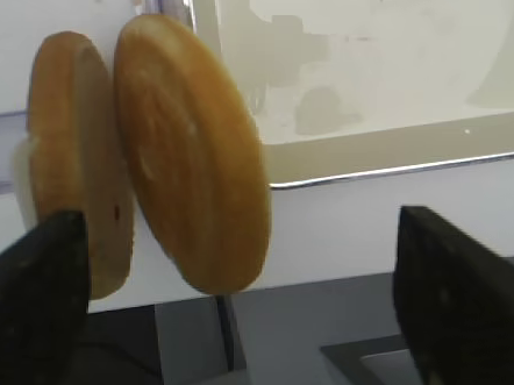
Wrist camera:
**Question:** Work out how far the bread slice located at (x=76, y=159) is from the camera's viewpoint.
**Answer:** 6.1 inches from the camera.

